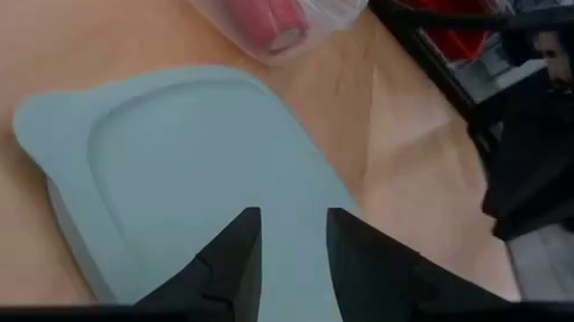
Input: What's the 3D distance pixel (303, 78) to pixel (540, 166)? Round it.
Output: 7 inches.
Input: What's the 3D distance pixel (264, 135) to pixel (251, 61)? Round it.
Output: 3 inches.
Input: What's the 3D distance pixel (265, 279) to pixel (303, 286)? Round it.
Output: 1 inch.
Input: please estimate depth for pixel (251, 61)
Round it.
Output: 10 inches.
